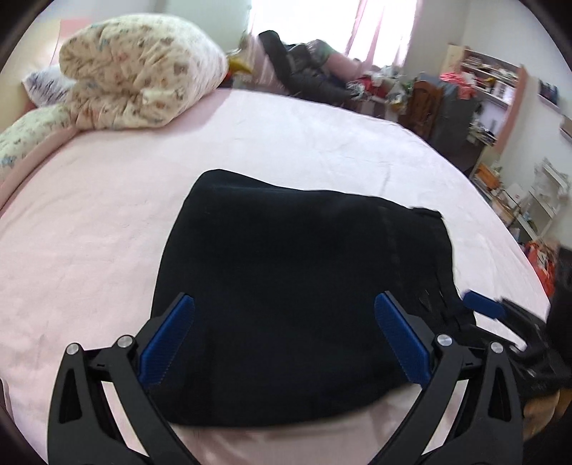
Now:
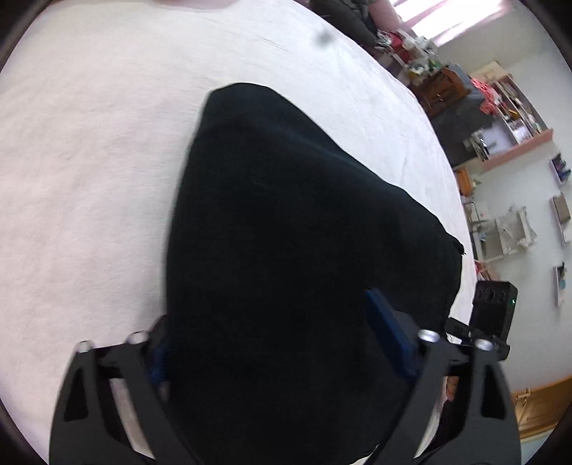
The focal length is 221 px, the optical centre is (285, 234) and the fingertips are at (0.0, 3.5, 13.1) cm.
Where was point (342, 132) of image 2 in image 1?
[305, 180]
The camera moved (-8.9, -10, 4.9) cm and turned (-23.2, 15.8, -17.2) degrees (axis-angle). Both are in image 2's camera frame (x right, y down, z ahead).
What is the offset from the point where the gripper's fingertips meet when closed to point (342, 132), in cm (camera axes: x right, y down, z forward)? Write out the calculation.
Match in image 1: (305, 180)
Lens distortion: too large to triangulate
Depth by eye ≈ 27.1 cm
Right of the camera ≈ 7.8 cm
Down from the camera ≈ -14.0 cm
Offset = (right, down, depth) - fingertips = (7.8, -14.0, 27.1) - (0.0, 3.5, 13.1) = (7.8, -17.5, 14.0) cm
Between the fingers? no
